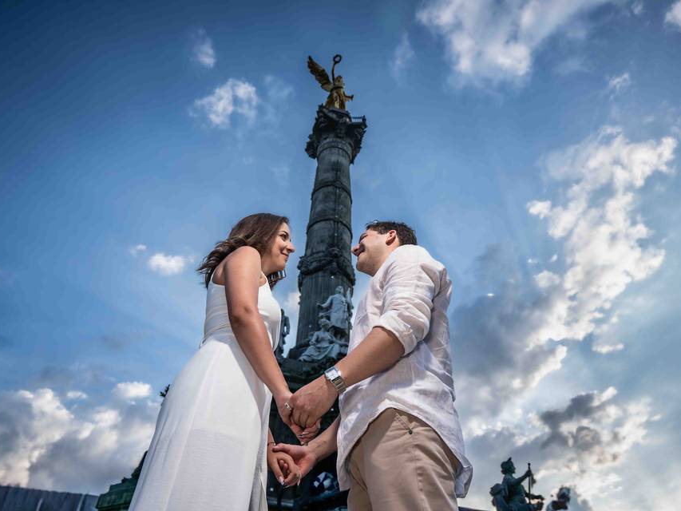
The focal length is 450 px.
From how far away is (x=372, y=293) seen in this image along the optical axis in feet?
5.98

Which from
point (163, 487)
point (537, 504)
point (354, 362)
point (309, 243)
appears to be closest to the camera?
point (163, 487)

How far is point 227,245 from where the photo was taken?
1836 mm

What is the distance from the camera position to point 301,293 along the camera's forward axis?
12.9 meters

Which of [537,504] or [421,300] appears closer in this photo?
[421,300]

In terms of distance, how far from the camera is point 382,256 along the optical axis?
2036mm

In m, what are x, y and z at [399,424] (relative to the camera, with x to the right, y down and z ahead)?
(0.18, 0.52, 1.39)

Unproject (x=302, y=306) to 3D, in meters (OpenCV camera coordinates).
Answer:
(-1.07, 1.43, 12.48)

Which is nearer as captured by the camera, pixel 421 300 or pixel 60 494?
pixel 421 300

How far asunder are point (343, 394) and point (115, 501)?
5697mm

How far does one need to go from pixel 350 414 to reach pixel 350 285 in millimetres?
11494

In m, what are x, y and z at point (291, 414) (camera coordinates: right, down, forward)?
(-0.15, 0.49, 1.38)

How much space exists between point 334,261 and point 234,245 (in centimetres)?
1076

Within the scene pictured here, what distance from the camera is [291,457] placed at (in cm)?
170

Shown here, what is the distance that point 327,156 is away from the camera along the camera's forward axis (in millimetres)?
15301

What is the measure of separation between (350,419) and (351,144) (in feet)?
50.7

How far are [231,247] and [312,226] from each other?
1184cm

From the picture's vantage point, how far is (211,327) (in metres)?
1.60

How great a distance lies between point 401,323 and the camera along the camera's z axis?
1470mm

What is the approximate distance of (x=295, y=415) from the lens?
1.37 m

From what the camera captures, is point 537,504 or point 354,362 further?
point 537,504

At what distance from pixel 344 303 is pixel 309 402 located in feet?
34.1

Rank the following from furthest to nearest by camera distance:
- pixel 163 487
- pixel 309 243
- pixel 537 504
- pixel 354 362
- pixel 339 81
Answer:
pixel 339 81, pixel 309 243, pixel 537 504, pixel 354 362, pixel 163 487
